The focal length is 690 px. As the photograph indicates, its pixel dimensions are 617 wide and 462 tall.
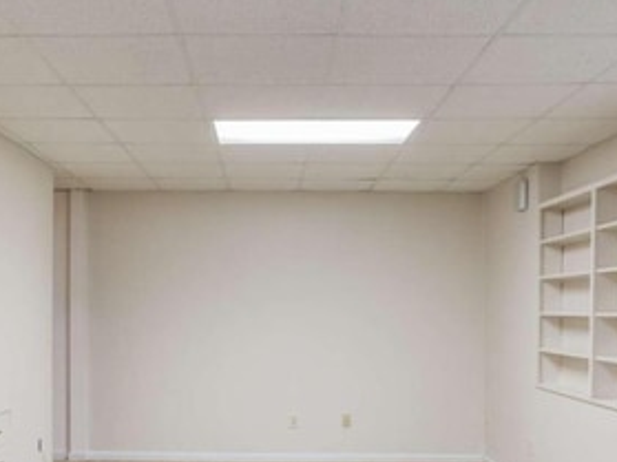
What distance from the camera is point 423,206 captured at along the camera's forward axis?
6787mm

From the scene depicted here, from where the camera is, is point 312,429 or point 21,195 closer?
point 21,195

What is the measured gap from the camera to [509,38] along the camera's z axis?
2974mm

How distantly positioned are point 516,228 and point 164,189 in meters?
3.13

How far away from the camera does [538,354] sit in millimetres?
5412

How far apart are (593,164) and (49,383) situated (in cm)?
434

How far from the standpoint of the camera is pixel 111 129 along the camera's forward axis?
420 cm

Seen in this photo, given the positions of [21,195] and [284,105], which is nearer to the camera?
[284,105]

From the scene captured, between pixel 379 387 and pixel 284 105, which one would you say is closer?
pixel 284 105

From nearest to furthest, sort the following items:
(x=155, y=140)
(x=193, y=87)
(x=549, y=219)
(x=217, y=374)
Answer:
(x=193, y=87), (x=155, y=140), (x=549, y=219), (x=217, y=374)

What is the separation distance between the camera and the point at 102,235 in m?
6.52

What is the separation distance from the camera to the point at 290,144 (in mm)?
4776

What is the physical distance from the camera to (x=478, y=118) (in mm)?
4178

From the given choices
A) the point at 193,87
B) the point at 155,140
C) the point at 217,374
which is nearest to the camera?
the point at 193,87

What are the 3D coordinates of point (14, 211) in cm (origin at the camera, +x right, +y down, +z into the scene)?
(-204, -14, 459)

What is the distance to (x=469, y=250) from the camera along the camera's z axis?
6.79m

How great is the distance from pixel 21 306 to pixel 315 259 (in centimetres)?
290

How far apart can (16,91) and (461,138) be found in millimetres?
2742

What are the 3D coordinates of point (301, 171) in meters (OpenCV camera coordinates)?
(-0.08, -0.47, 5.66)

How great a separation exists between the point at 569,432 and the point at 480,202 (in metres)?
2.60

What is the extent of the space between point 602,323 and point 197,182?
3.39 meters

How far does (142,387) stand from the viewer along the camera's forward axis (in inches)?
251

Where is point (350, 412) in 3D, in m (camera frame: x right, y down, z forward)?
(0.39, 1.75, 6.53)
